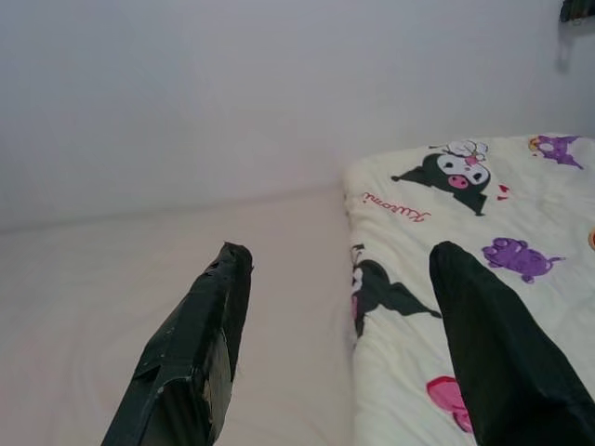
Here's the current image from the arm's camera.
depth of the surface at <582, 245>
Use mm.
I'd estimate 638 millimetres.
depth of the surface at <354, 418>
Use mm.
I'd estimate 442 millimetres.
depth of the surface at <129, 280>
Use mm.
I'd estimate 838 millimetres.
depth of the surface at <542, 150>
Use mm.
I'd estimate 879 millimetres.
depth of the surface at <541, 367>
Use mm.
I'd estimate 64 millimetres.
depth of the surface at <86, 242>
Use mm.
I'd estimate 989 millimetres.
